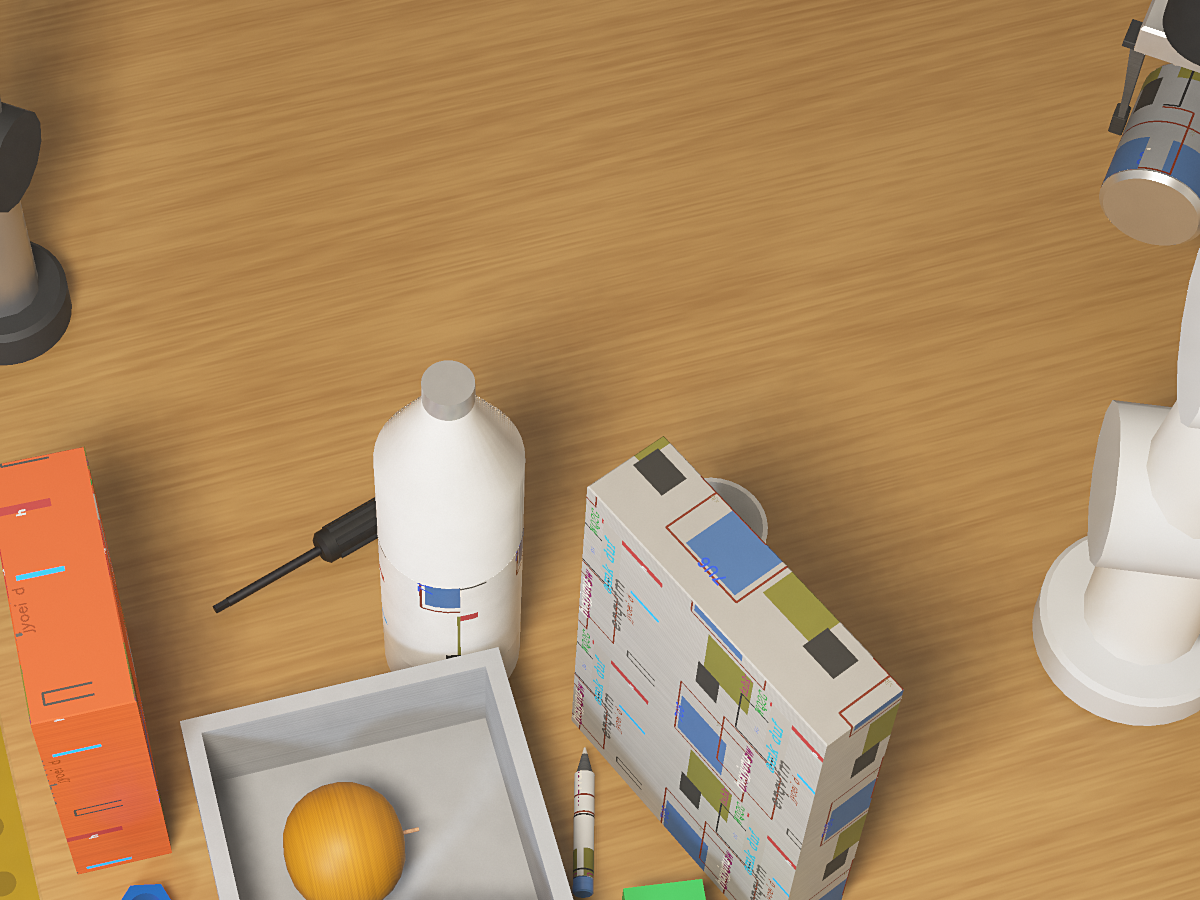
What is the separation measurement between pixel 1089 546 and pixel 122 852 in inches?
24.46

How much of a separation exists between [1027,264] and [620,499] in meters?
0.568

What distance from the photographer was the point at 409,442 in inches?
60.31

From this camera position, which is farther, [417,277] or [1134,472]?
[417,277]

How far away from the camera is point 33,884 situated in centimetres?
254.5

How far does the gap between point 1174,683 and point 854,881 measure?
244 millimetres

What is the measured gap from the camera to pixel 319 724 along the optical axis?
5.507ft

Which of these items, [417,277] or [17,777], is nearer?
[17,777]

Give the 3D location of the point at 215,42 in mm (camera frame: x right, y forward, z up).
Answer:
(-287, 2027, 305)

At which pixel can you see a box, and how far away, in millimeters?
[78, 662], 1515 millimeters

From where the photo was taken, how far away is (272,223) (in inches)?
76.39

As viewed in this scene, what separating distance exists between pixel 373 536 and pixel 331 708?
16.3 centimetres

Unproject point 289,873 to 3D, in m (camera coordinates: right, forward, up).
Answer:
(-0.187, 1.632, -0.255)

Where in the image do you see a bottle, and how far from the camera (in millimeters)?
(449, 524), 1548 millimeters

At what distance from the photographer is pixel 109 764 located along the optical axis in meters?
1.559

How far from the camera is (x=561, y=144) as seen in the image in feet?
6.523

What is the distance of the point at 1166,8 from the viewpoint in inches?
68.45

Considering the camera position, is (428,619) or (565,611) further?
(565,611)

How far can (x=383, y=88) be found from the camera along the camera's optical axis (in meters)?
2.010
